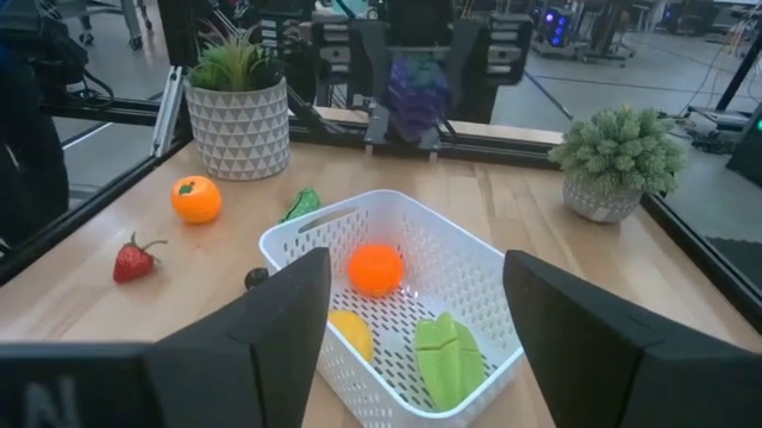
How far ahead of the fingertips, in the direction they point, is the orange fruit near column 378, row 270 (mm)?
Still 220 millimeters.
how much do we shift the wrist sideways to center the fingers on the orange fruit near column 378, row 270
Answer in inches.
Approximately 0.5 inches left.
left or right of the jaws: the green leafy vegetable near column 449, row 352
The green leafy vegetable near column 449, row 352? right.
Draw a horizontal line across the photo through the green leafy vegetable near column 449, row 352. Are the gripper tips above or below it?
In the photo, the gripper tips are above the green leafy vegetable near column 449, row 352.
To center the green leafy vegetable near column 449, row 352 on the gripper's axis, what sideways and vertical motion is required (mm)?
It's 40 millimeters right and 139 millimeters down in the gripper's frame.
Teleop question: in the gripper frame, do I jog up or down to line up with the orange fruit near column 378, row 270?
In the gripper's own frame, the vertical direction toward the orange fruit near column 378, row 270 is down.
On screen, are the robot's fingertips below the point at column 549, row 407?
No.
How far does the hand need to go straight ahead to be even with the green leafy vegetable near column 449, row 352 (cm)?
That'd be 12.9 centimeters.
